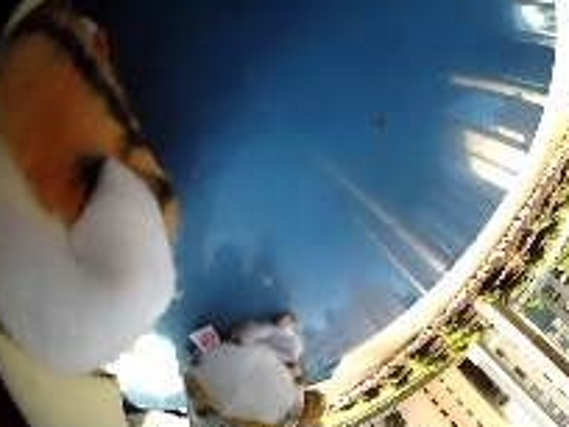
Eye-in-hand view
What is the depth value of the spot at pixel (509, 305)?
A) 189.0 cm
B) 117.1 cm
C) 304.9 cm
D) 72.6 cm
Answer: C
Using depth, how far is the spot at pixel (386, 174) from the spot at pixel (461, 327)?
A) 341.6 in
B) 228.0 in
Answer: B
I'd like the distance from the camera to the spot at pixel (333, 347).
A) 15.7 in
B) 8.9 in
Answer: B
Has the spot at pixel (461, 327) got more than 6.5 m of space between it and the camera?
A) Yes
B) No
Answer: B
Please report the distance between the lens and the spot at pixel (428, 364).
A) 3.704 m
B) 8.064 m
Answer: A
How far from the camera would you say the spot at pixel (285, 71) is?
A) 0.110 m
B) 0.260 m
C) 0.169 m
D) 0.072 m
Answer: D
